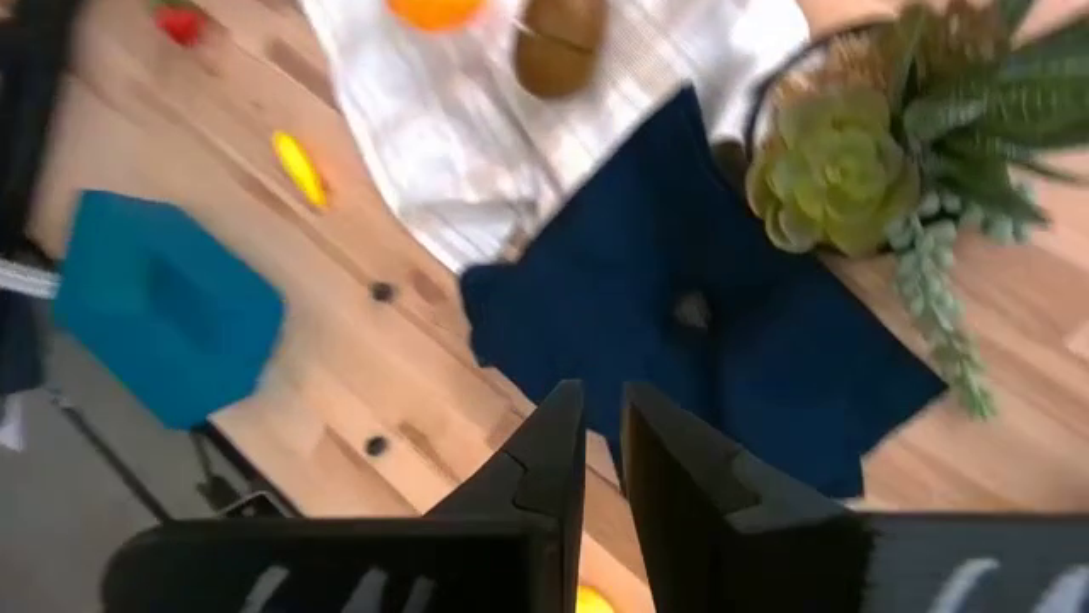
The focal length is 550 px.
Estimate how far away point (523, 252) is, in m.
0.329
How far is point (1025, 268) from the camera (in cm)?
26.9
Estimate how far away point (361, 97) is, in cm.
39.8
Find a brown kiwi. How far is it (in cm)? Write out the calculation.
Position in the image: (562, 36)
Edge pixels: (516, 49), (599, 49)
Apparent span = 599 − 516 = 83 px
Physical span ≈ 4.6 cm
Distance = focal length × physical span ÷ apparent span = 550 × 4.6 ÷ 83 = 30.5 cm
